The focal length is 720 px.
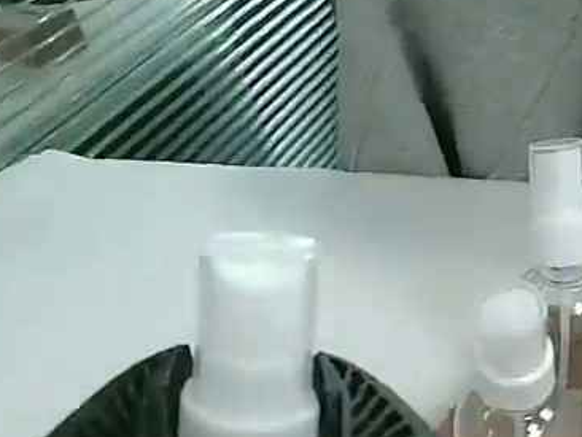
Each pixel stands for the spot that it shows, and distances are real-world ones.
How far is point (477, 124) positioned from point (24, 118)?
54.6 cm

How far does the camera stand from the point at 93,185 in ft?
2.362

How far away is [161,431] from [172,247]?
1.515 ft

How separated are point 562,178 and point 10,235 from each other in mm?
556

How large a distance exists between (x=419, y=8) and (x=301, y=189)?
18.2cm

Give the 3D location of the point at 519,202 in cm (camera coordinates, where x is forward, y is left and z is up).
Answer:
(50.4, -15.7, 1.0)

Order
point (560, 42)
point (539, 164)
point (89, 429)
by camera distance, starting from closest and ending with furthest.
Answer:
point (89, 429), point (539, 164), point (560, 42)

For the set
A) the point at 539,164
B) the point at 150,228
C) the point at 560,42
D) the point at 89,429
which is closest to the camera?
the point at 89,429

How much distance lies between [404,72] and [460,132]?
58 mm

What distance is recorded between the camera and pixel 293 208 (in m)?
0.573

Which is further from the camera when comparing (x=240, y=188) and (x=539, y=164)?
(x=240, y=188)

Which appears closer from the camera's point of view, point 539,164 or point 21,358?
point 539,164

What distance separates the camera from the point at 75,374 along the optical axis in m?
0.470

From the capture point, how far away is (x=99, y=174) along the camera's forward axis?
73.9 centimetres

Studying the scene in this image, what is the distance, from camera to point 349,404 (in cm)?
11.8

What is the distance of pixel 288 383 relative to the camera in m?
0.123

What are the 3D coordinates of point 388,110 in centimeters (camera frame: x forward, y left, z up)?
(52.9, -7.0, 7.7)

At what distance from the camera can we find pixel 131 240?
60.1 centimetres

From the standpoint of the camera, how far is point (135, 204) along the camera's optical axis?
657 mm

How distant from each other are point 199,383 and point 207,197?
506 millimetres

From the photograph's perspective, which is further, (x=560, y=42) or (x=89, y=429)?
(x=560, y=42)

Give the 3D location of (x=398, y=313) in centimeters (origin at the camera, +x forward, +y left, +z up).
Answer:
(43.5, -6.5, -5.8)

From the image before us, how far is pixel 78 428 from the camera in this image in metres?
0.103
